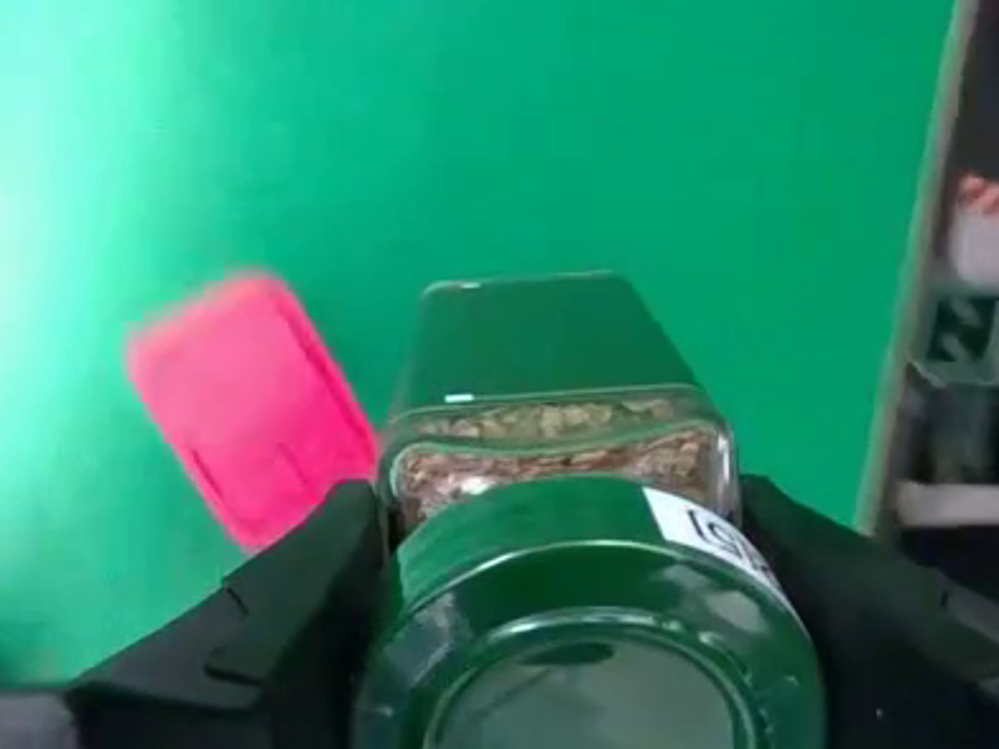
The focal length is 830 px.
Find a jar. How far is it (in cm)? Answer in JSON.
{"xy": [551, 393], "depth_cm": 10.4}
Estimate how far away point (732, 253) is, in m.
0.38
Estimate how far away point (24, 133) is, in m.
0.27
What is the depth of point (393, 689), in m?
0.07
